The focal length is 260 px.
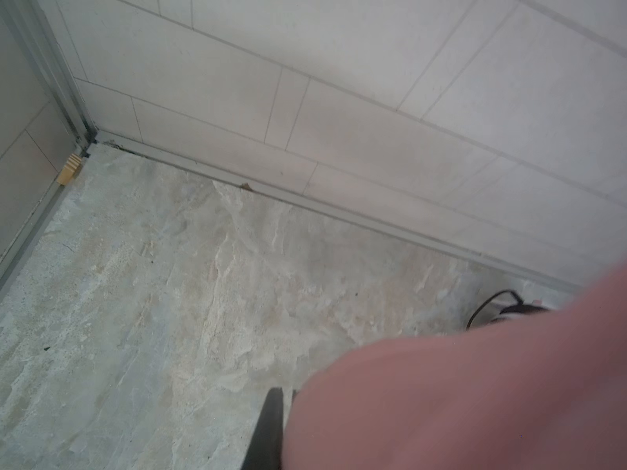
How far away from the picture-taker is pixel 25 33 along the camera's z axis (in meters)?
0.291

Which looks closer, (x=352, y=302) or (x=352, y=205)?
(x=352, y=302)

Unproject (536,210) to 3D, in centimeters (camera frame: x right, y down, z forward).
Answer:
(38.2, -3.8, 51.1)

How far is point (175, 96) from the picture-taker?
1.238 ft

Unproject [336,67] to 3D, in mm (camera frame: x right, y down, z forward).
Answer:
(25, -189, 336)

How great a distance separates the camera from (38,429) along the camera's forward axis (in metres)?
0.246

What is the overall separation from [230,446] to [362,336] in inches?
9.45

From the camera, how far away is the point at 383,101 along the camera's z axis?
368 millimetres

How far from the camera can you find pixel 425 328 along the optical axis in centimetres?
48.7

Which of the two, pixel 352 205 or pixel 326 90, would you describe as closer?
pixel 326 90

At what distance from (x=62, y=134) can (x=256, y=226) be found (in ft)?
1.138

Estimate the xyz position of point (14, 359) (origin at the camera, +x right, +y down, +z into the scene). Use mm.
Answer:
(-350, 135, 261)

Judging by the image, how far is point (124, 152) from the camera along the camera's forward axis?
0.413 meters

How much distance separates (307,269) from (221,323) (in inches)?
6.35

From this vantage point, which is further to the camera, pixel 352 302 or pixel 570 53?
pixel 352 302

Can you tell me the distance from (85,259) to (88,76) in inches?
9.83

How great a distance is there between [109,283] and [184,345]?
0.432 ft

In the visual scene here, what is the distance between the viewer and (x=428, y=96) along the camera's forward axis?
1.178 feet

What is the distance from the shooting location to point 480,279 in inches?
23.03

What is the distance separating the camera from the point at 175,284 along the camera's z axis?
1.181 ft

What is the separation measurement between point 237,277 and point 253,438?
348 mm
